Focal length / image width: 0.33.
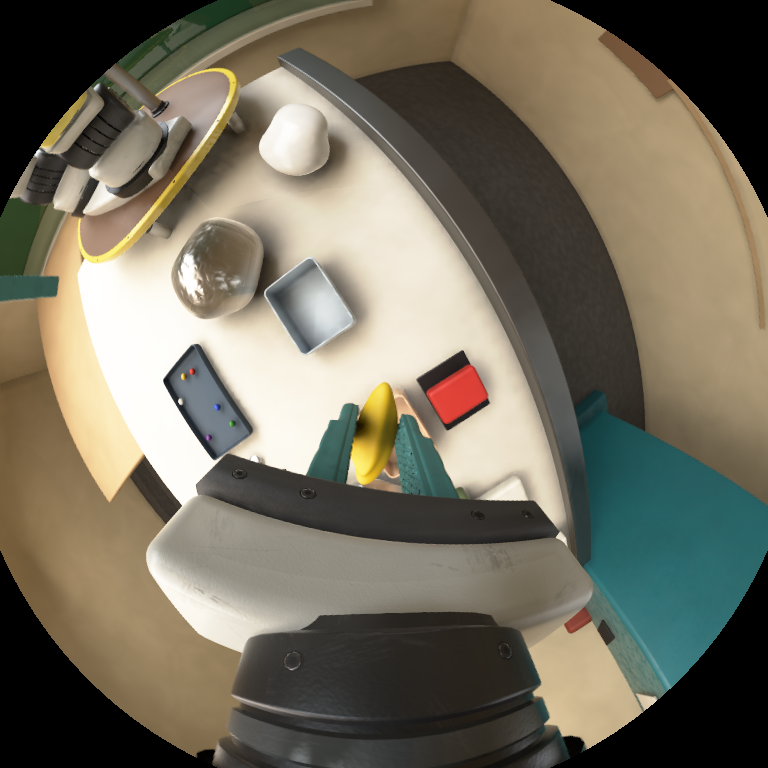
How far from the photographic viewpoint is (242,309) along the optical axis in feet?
1.326

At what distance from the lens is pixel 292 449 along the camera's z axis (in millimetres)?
468

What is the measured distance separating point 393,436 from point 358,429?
25 millimetres

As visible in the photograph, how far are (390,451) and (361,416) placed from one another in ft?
0.112

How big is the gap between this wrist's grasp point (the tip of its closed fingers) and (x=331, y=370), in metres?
0.271

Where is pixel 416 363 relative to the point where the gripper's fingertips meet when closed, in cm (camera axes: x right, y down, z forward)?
(6.2, -6.5, 25.3)

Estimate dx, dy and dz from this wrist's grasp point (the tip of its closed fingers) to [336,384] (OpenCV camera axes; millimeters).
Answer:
(-79, -29, 258)

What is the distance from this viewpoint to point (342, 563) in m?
0.042

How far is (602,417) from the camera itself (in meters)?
1.135

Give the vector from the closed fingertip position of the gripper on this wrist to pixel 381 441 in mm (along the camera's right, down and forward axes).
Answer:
(3, 10, -15)

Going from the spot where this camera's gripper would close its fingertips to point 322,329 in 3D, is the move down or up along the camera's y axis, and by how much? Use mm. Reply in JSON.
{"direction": "up", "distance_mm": 123}

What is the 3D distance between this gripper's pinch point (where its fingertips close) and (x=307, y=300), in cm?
30.7

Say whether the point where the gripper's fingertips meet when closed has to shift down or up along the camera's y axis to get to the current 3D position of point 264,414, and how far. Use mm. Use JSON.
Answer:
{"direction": "down", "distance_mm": 30}

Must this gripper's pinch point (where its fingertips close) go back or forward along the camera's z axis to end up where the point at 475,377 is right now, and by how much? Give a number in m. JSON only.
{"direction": "forward", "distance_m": 0.226}

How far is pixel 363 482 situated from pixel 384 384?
8.1 centimetres

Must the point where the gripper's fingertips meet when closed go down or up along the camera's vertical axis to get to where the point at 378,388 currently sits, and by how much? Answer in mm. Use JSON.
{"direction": "up", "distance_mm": 26}

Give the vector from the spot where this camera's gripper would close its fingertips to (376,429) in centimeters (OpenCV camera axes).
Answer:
(0.0, 0.1, -1.7)

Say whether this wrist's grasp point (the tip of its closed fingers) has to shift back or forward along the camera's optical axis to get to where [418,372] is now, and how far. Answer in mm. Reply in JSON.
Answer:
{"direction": "forward", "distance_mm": 256}

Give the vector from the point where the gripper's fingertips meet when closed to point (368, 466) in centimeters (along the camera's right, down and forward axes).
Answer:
(-0.6, 2.9, -1.1)

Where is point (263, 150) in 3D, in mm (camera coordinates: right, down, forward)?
(-213, -413, 271)
